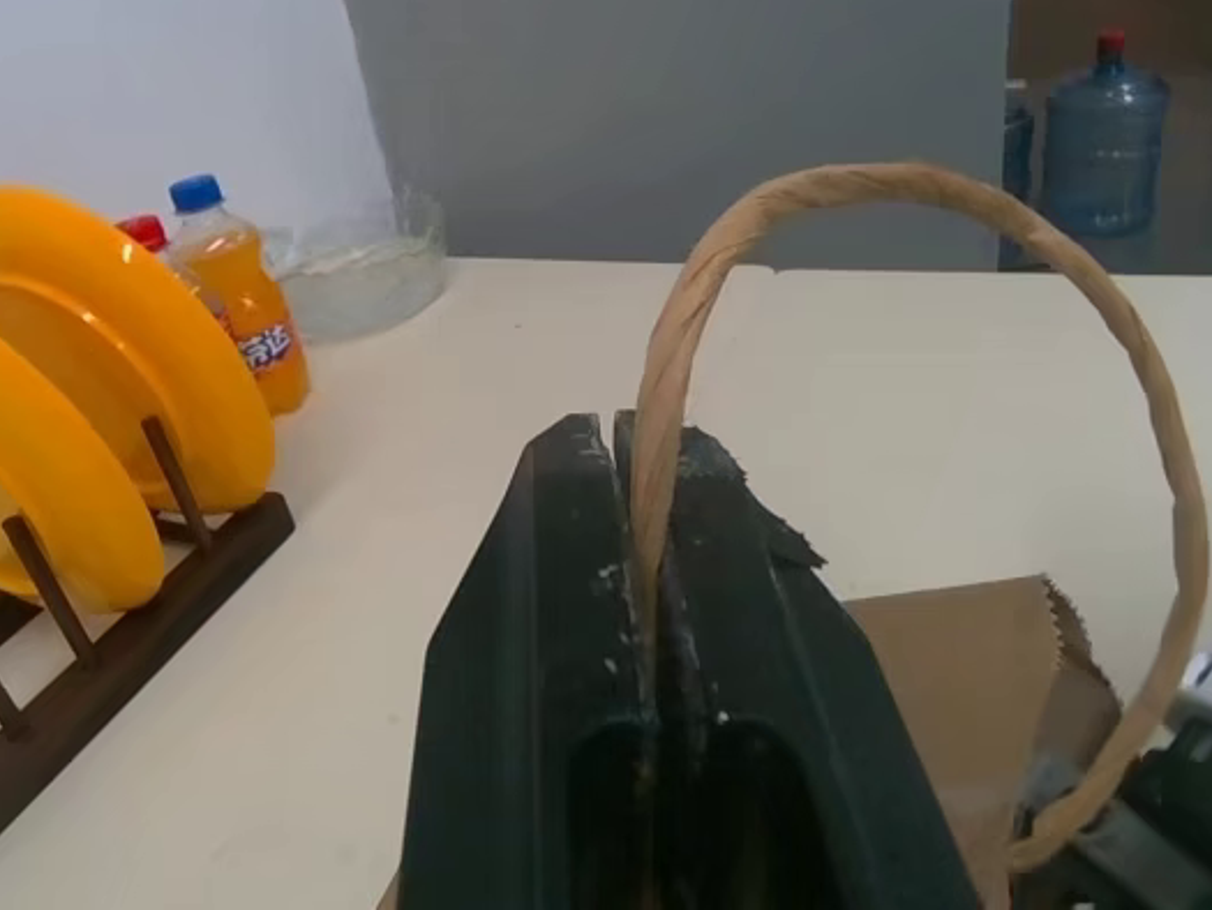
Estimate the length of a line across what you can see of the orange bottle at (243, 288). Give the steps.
Physical size ≈ 15.2 cm
Edge pixels: (176, 182), (308, 391)
Size in the image = √((308 - 176)² + (391 - 182)²) = 247 px
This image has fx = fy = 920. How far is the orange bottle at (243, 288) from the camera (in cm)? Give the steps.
Depth = focal length × physical size / size in the image = 920 × 15.2 / 247 = 56.6 cm
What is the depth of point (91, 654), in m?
0.373
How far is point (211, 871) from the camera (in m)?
0.302
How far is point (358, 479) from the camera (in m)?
0.492
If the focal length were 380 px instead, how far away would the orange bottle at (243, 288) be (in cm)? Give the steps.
Depth = focal length × physical size / size in the image = 380 × 15.2 / 247 = 23.4 cm
